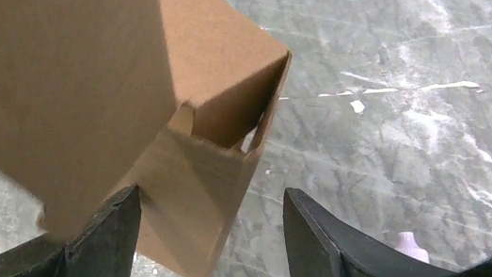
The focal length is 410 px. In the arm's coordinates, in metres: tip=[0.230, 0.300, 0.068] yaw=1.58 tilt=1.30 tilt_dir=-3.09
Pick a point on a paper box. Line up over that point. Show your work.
Paper box: at (194, 168)
Where the gripper would land: (211, 199)
Gap right in the picture ~ -0.001 m
Gap up in the picture ~ 0.002 m
Picture right, in the arm's axes = (cos(yaw), sin(yaw)) = (cos(1.58), sin(1.58)) = (-0.009, 1.000)
Picture up, in the arm's axes = (-sin(yaw), cos(yaw)) = (-1.000, -0.009)
Move = gap right * picture right + gap up * picture up = -0.001 * (-0.009, 1.000) + 0.002 * (-1.000, -0.009) = (-0.002, -0.001) m
Target = tip + move = (0.230, 0.300) + (-0.002, -0.001) = (0.228, 0.299) m
Length of the move = sqrt((-0.002)**2 + (-0.001)**2) = 0.002 m
Lined up before the move (within 0.02 m)? 0.002 < 0.02, so yes
